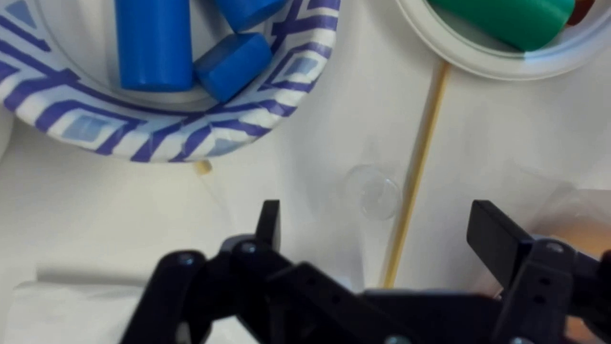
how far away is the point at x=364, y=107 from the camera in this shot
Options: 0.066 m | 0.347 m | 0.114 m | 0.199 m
0.199 m
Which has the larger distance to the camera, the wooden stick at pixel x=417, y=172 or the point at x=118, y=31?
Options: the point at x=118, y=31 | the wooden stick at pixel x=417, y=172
the wooden stick at pixel x=417, y=172
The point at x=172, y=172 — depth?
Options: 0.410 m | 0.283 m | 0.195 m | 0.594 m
0.195 m
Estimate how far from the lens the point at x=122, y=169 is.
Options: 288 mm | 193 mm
193 mm
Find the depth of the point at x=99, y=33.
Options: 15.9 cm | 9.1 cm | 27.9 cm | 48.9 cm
15.9 cm
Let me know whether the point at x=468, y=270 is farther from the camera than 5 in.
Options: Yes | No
Yes
